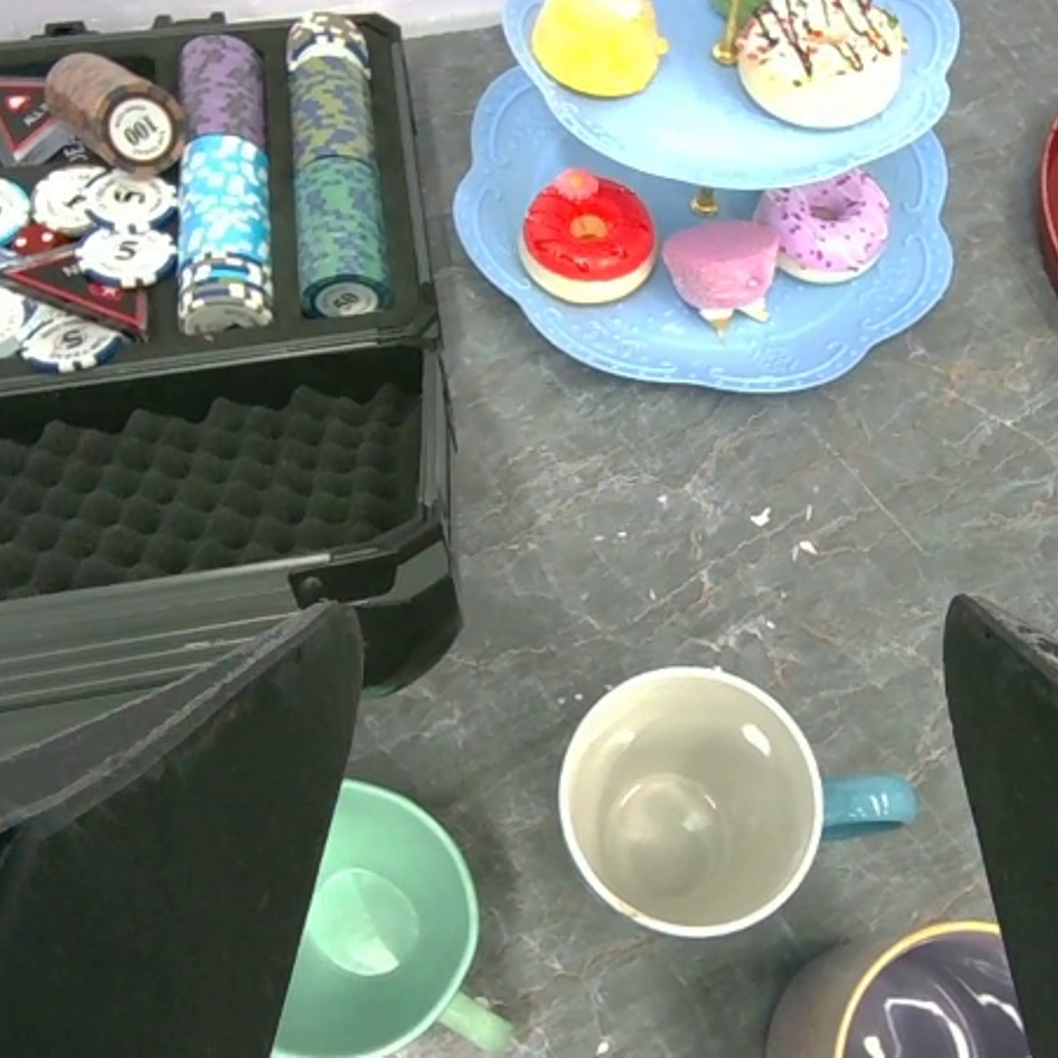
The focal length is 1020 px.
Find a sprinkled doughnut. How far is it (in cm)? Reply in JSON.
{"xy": [829, 214], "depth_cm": 52.0}
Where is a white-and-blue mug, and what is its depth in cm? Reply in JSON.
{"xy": [704, 805], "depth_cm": 40.7}
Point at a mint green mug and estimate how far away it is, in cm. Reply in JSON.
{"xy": [392, 916], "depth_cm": 35.9}
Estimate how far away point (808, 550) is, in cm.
46.5
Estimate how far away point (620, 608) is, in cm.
44.6
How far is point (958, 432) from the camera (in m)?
0.499
